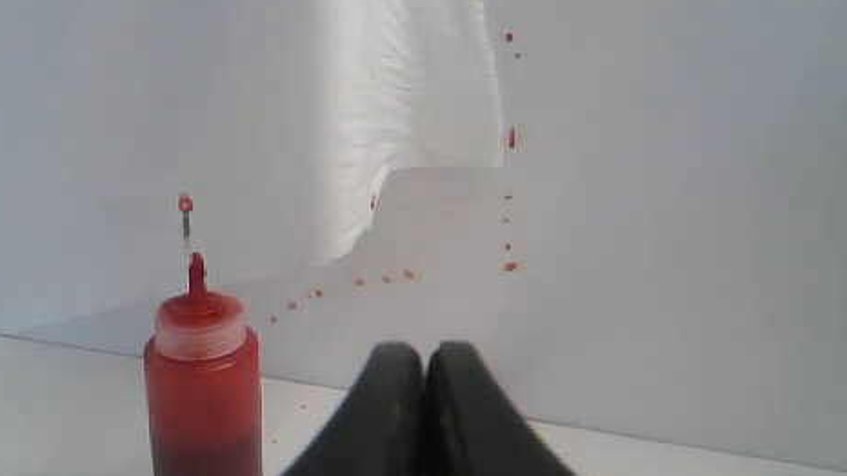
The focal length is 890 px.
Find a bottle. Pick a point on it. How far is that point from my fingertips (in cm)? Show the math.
Where the fingertips would meet: at (420, 456), depth ≈ 12.0 cm
Bottle: at (202, 357), depth ≈ 53.8 cm
Ahead = object depth - fingertip depth = 53.8 - 12.0 = 41.8 cm
Right of the fingertips ≈ -12.5 cm
Down from the fingertips ≈ 5.8 cm
Total distance = √(ahead² + right² + down²) = √(41.8² + (-12.5)² + 5.8²) = 44.0 cm
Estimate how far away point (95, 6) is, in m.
0.688
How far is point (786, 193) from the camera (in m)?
0.623
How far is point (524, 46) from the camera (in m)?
0.624
